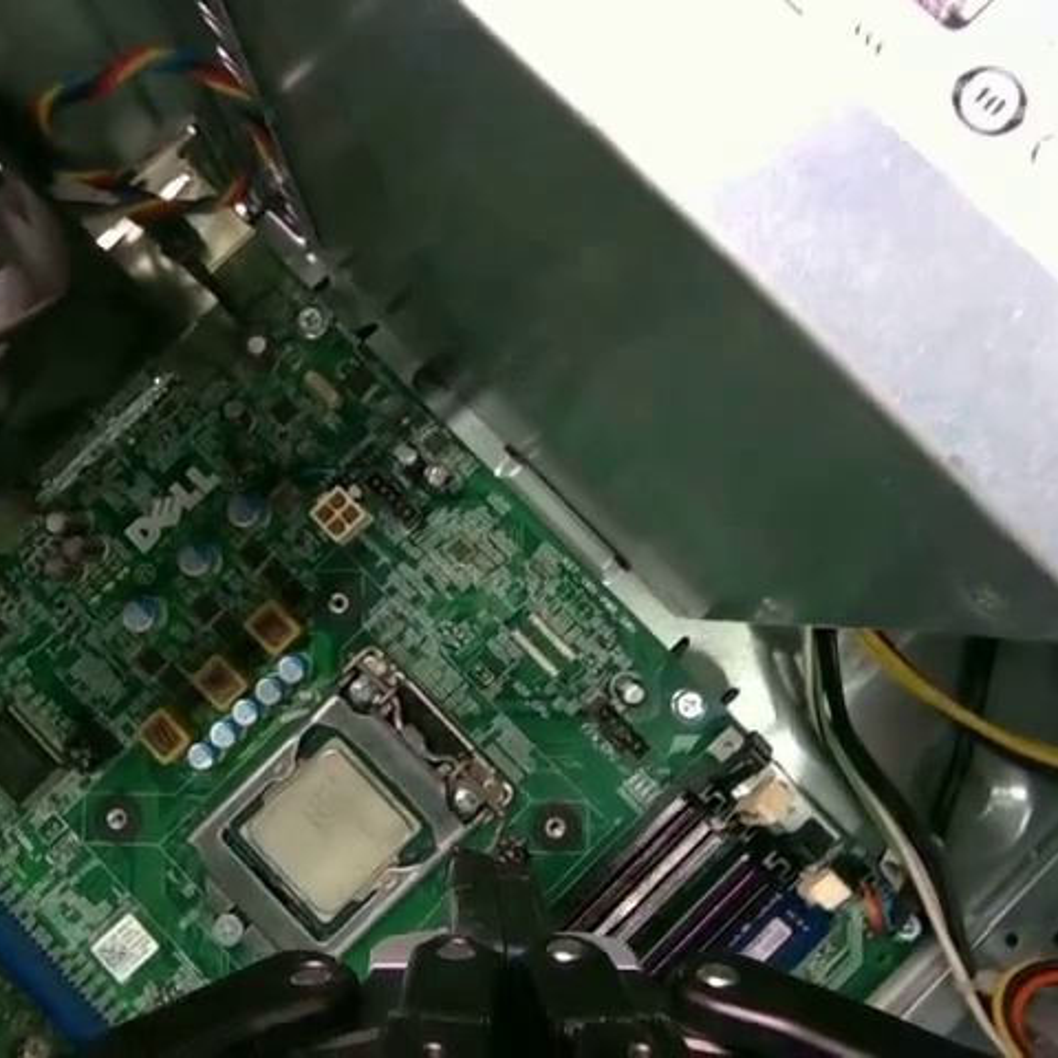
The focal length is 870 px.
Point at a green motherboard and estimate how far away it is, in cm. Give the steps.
Location: (267, 541)
Edges: (45, 956), (502, 481)
Apparent size = √((502 - 45)² + (956 - 481)²) = 659 px
Actual size ≈ 16.1 cm
Depth = focal length · actual size / apparent size = 870 · 16.1 / 659 = 21.3 cm
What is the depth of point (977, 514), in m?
0.075
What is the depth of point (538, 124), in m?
0.084
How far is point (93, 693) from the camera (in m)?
0.215
